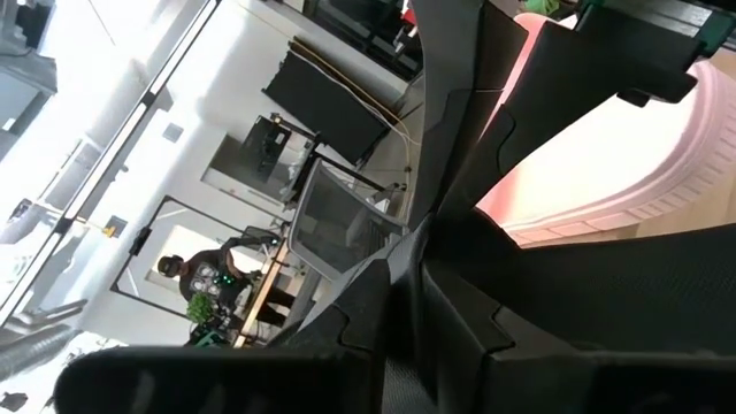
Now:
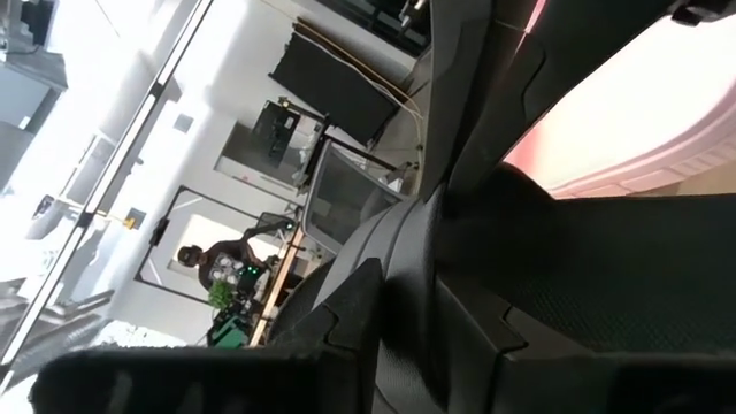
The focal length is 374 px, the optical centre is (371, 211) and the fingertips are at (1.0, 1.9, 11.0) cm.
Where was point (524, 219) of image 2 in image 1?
[496, 254]
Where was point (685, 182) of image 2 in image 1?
[642, 224]
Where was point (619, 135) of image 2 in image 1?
[586, 179]
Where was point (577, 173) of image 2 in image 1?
[552, 210]
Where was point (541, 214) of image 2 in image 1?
[510, 251]
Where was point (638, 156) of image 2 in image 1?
[602, 199]
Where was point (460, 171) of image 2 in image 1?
[447, 206]
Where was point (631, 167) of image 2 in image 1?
[596, 208]
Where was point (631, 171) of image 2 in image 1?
[596, 212]
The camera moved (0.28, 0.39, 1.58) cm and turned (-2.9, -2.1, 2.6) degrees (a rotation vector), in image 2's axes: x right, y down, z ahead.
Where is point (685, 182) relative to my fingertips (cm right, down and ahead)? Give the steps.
Match in image 1: (642, 224)
Lens distortion: small
With the camera's turn undone = (642, 224) rotated by (2.9, 2.1, -2.6) degrees = (663, 192)
Shift in x = 663 − 685 = -22 px
Pixels from centre = 663 − 371 = 292 px
Depth = (focal length × move right − pixels from centre × move ahead) ÷ shift = (374 × 0.28 − 292 × 1.58) ÷ (-22) = (104.72 − 461.36) ÷ (-22) = -356.64 ÷ (-22) = 16.2 cm
Right of the camera ≈ 13.8 cm
Down from the camera ≈ -1.3 cm
From the fingertips = (right, down, depth) − fingertips = (13.8, -1.3, 16.2) − (1.0, 1.9, 11.0) = (12.8, -3.2, 5.2) cm
Is that point where the fingertips would close? no
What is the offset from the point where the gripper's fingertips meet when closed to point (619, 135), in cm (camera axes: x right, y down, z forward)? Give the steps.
Match in image 1: (586, 179)
Lens distortion: small
With the camera's turn undone = (586, 179) rotated by (2.9, 2.1, -2.6) degrees = (604, 149)
Shift in x = 604 − 619 = -15 px
Pixels from centre = 604 − 371 = 233 px
Depth = (focal length × move right − pixels from centre × move ahead) ÷ shift = (374 × 0.28 − 233 × 1.58) ÷ (-15) = (104.72 − 368.14) ÷ (-15) = -263.42 ÷ (-15) = 17.6 cm
Right of the camera ≈ 11.9 cm
Down from the camera ≈ -3.6 cm
From the fingertips = (right, down, depth) − fingertips = (11.9, -3.6, 17.6) − (1.0, 1.9, 11.0) = (10.9, -5.5, 6.6) cm
Is that point where the fingertips would close? no
